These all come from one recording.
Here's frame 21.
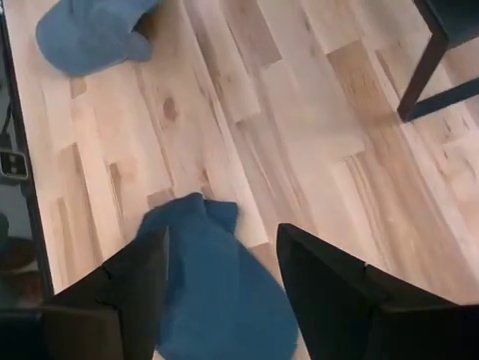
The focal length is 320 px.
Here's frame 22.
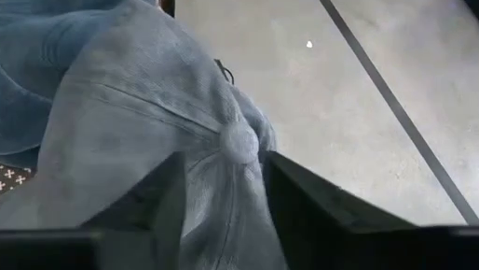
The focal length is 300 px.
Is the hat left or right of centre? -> left
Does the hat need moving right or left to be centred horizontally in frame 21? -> right
